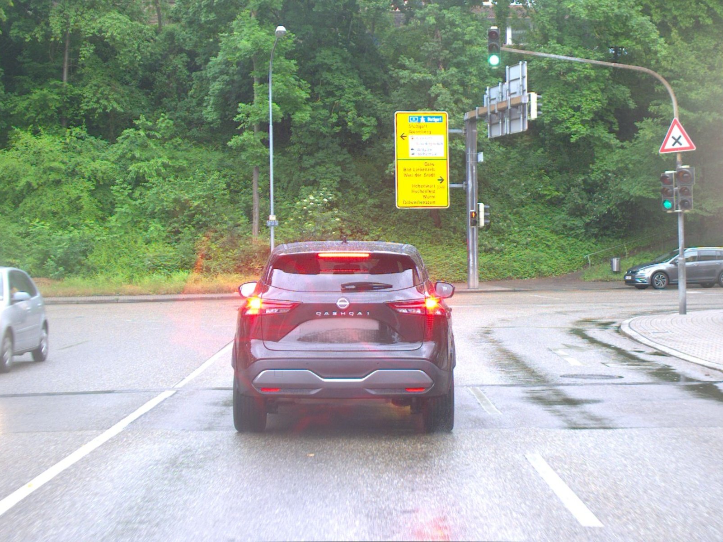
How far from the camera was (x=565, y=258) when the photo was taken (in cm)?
6322

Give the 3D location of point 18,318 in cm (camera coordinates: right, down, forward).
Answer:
(-464, 64, 2105)

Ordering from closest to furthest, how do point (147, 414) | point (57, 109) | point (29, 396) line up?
point (147, 414) < point (29, 396) < point (57, 109)

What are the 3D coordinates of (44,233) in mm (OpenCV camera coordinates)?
(-12589, -1481, 61601)

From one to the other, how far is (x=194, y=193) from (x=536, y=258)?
45.6 feet

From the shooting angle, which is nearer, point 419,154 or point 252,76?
point 419,154

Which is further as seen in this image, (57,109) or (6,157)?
(57,109)

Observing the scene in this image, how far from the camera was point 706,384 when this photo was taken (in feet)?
58.1

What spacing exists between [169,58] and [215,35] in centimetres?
775

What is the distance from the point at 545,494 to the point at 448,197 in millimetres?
47411

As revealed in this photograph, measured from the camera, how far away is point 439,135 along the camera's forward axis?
186 feet

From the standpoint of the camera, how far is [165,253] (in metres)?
58.6

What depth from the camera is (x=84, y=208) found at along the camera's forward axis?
2403 inches

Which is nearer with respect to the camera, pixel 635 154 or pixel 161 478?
pixel 161 478

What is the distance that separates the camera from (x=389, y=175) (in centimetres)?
6547

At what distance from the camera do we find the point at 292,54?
5921cm

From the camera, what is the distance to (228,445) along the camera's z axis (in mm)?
12261

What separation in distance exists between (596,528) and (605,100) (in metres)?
56.9

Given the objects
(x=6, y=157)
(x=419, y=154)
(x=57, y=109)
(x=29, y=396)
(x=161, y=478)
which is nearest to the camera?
(x=161, y=478)

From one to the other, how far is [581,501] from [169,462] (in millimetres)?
3207

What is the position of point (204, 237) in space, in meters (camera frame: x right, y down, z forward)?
(-6.07, -1.27, 60.02)

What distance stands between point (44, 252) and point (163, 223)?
196 inches

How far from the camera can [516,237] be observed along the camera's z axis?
63355mm
